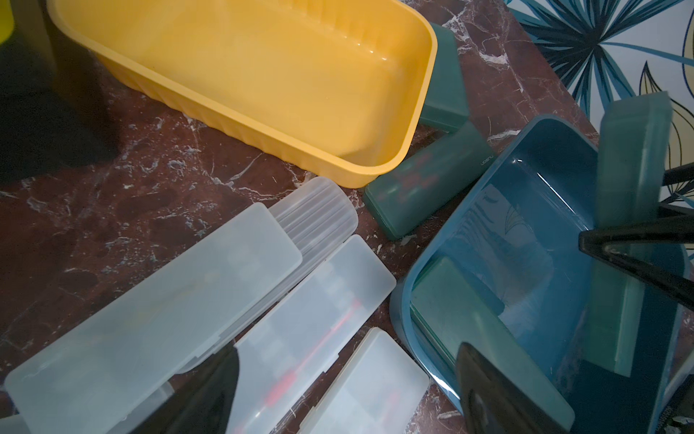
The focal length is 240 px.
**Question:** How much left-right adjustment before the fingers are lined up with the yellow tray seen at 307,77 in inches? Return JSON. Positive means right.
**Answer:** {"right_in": -2.1}

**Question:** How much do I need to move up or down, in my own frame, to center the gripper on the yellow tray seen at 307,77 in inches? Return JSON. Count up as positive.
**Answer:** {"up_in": 3.8}

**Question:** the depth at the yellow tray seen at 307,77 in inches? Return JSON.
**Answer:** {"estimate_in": 13.1}

